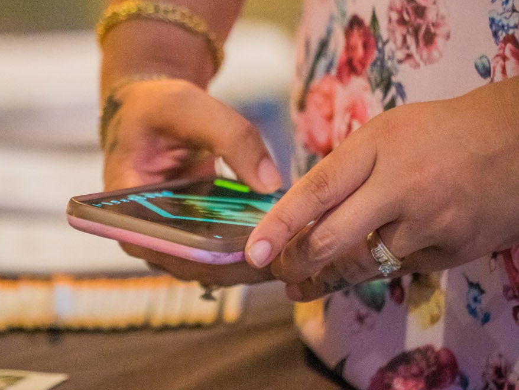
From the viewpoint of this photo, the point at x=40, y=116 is 1214 mm away.
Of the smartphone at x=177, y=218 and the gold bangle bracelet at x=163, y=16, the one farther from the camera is the gold bangle bracelet.
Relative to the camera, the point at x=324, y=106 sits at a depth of 901 mm.
